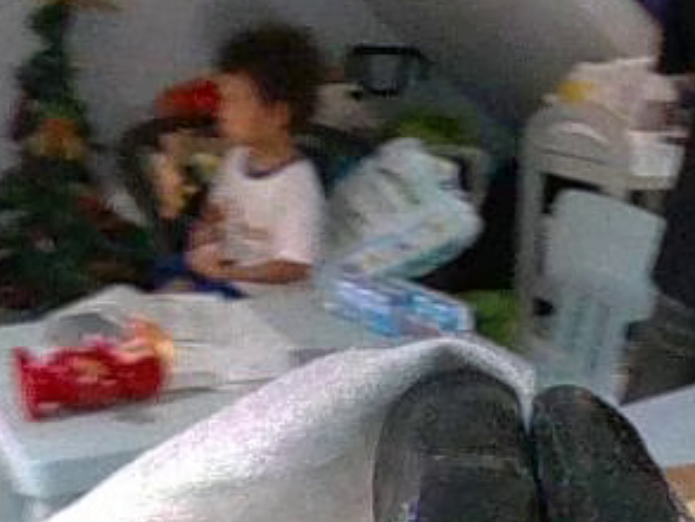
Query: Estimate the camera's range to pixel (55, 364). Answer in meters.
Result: Seen from the camera, pixel (55, 364) lies at a depth of 1.15 meters.
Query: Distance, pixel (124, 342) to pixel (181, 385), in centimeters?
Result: In the real scene, pixel (124, 342) and pixel (181, 385) are separated by 10 centimeters, point to point.
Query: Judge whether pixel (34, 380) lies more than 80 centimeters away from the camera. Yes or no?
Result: yes
